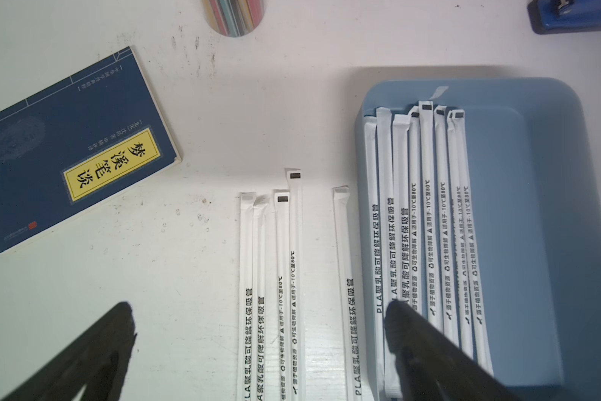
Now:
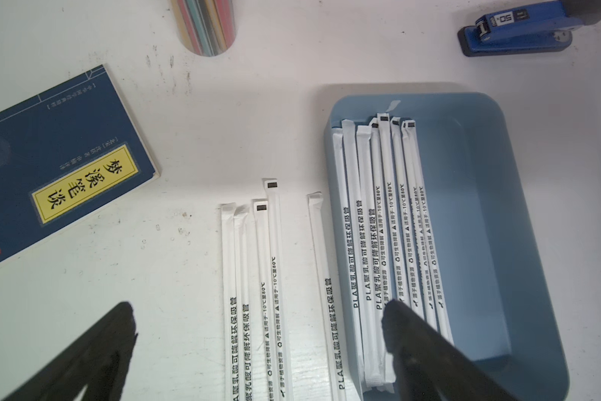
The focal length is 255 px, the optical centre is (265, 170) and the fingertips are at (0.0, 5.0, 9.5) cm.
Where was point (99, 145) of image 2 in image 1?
[124, 127]
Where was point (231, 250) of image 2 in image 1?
[249, 240]
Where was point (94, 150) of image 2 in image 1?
[119, 133]
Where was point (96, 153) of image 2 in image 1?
[121, 135]
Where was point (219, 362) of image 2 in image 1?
[232, 350]
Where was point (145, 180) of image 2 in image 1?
[166, 164]
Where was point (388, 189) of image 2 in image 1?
[425, 188]
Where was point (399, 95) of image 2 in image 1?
[446, 81]
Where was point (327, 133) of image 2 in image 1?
[358, 122]
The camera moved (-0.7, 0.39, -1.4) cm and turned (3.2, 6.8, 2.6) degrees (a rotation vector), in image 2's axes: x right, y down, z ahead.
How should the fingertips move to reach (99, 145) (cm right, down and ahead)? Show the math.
Same point in image 1: (124, 127)
Lens distortion: small
Corrected for the turn = (124, 127) rotated by (-3.2, -6.8, -2.6) degrees = (81, 146)
Shift in x = 81 - 99 = -18 px
Pixels from centre = 81 - 265 = -184 px
Depth = (focal length * move right - pixels from centre * move ahead) / shift = (255 * (-0.7) - (-184) * (-1.4)) / (-18) = (-178.5 - 257.6) / (-18) = -436.1 / (-18) = 24.2 cm
Right of the camera = (x - centre x) * depth / focal length = (99 - 265) * 24.2 / 255 = -15.8 cm
Down from the camera = (y - centre y) * depth / focal length = (145 - 170) * 24.2 / 255 = -2.4 cm
Offset = (right, down, depth) - fingertips = (-15.8, -2.4, 24.2) - (0.0, 5.0, 9.5) = (-15.8, -7.4, 14.7) cm
Between the fingers? no
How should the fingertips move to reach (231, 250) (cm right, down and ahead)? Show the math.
Same point in image 1: (249, 240)
Lens distortion: small
Corrected for the turn = (249, 240) rotated by (-3.2, -6.8, -2.6) degrees = (221, 258)
Shift in x = 221 - 231 = -10 px
Pixels from centre = 221 - 265 = -44 px
Depth = (focal length * move right - pixels from centre * move ahead) / shift = (255 * (-0.7) - (-44) * (-1.4)) / (-10) = (-178.5 - 61.6) / (-10) = -240.1 / (-10) = 24.0 cm
Right of the camera: about -3.3 cm
Down from the camera: about 7.0 cm
Offset = (right, down, depth) - fingertips = (-3.3, 7.0, 24.0) - (0.0, 5.0, 9.5) = (-3.3, 2.0, 14.5) cm
Between the fingers? no
